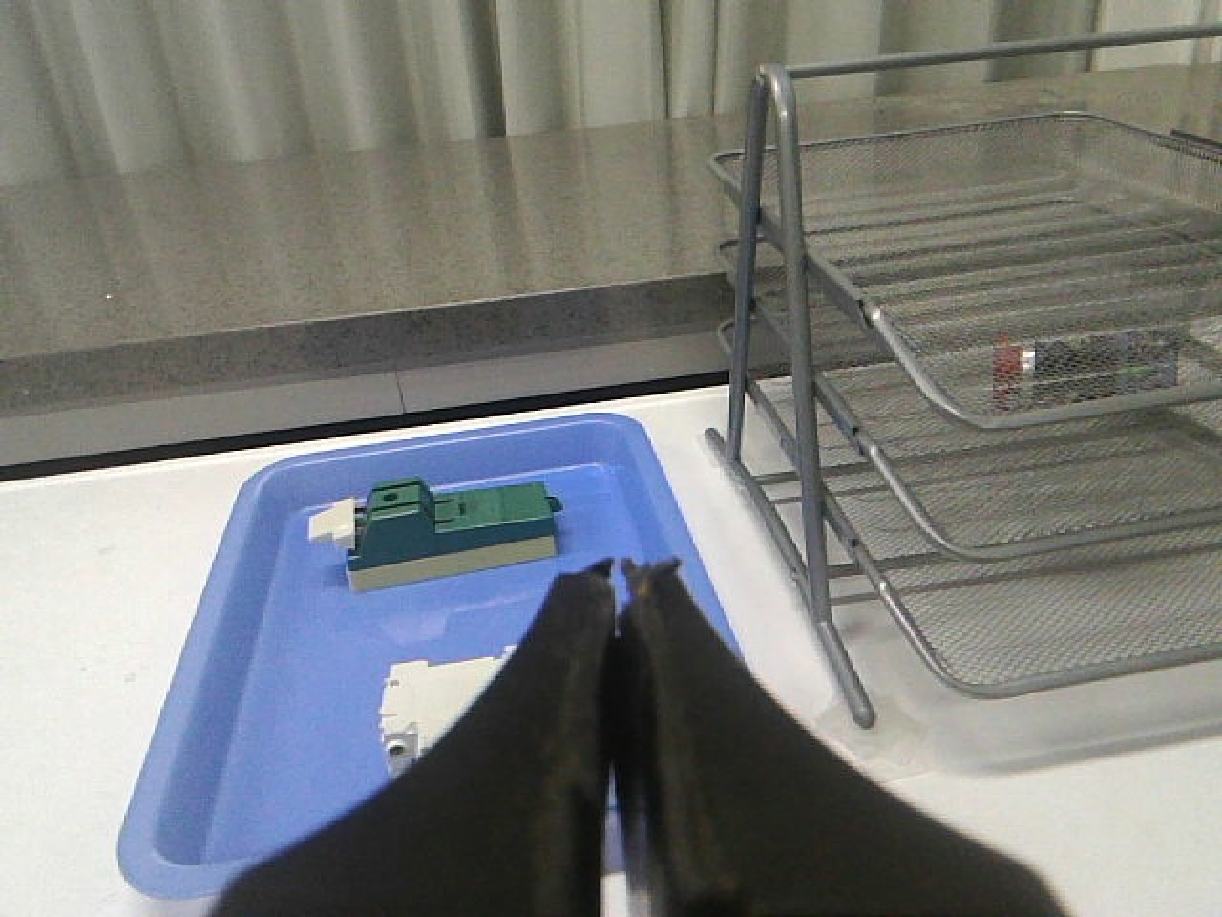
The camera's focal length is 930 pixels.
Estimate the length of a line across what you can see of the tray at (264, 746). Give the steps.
Real size ≈ 29.8 cm
Edges: (160, 719), (665, 477)
Apparent size = sqrt((665 - 160)^2 + (719 - 477)^2) = 560 px
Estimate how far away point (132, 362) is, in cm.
68.1
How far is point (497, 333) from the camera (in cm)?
71.4
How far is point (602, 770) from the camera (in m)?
0.087
